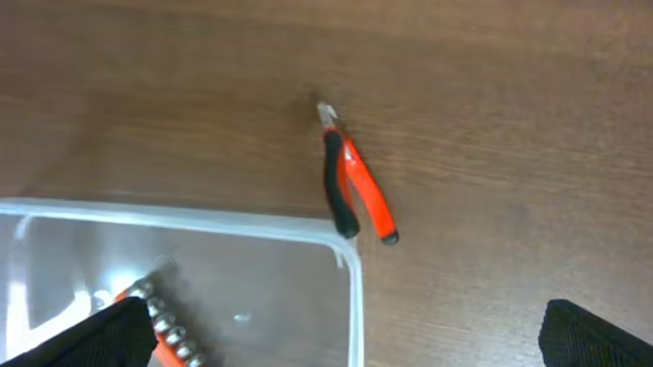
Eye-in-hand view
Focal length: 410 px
Prompt: How far are the tips of the gripper jaws from the bit holder at (x=177, y=340), in inches? Roughly is fine. Answer in a sentence.
Response: The straight-line distance between the gripper tips and the bit holder at (x=177, y=340) is 10 in.

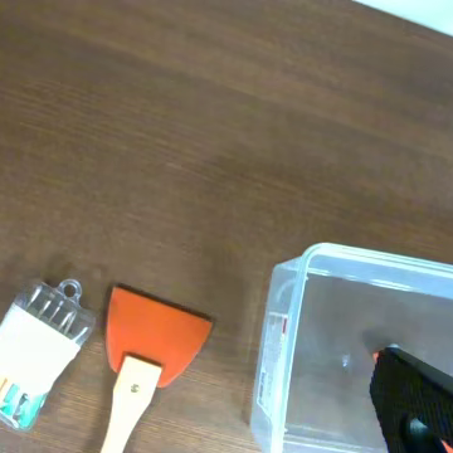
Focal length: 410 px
Prompt: How far are the tips of the gripper jaws from the scraper at (x=154, y=339), in inches? Roughly is fine. Answer in a sentence.
Response: The straight-line distance between the gripper tips and the scraper at (x=154, y=339) is 11 in.

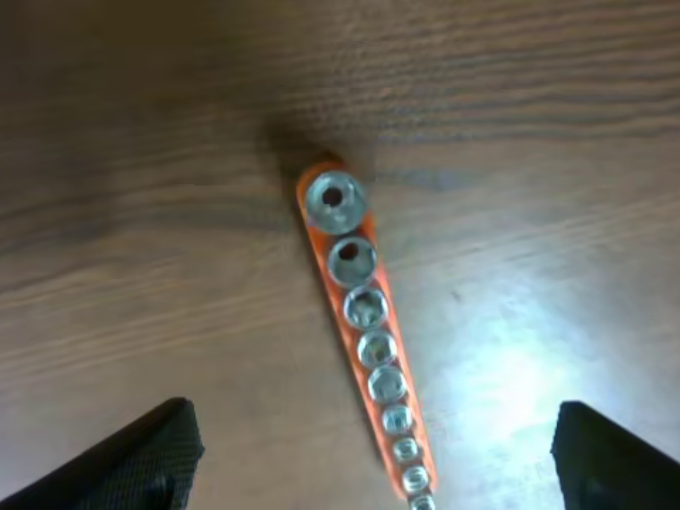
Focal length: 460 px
Prompt: How far are the tips of the gripper jaws from the orange socket rail at (x=391, y=316), in inches? Roughly is fine. Answer in a sentence.
Response: The straight-line distance between the gripper tips and the orange socket rail at (x=391, y=316) is 2 in.

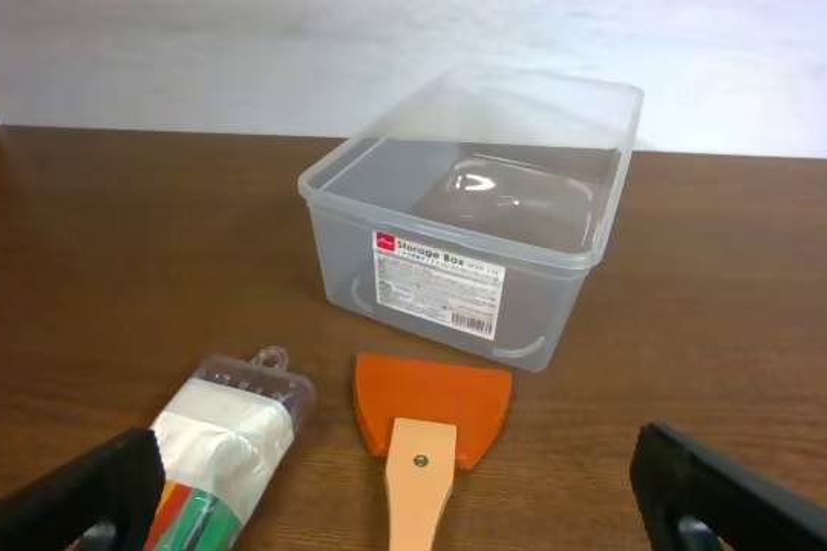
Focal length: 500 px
Prompt: How far are the tips of the gripper jaws from the wooden handle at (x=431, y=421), in inches? Roughly is fine. Answer in a sentence.
Response: The straight-line distance between the gripper tips and the wooden handle is 7 in.

